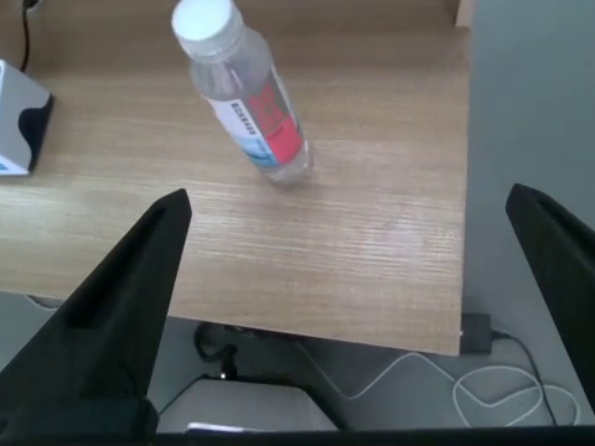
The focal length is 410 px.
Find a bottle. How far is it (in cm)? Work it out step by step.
Pixel: (237, 82)
Edge pixels: (209, 102), (277, 75)
Span in pixels = √((277 - 209)² + (102 - 75)²) = 73 px
True span ≈ 4.9 cm
Distance = focal length · true span / span in pixels = 410 · 4.9 / 73 = 27.5 cm
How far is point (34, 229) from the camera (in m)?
0.443
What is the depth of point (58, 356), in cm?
6.7
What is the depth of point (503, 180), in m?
1.111
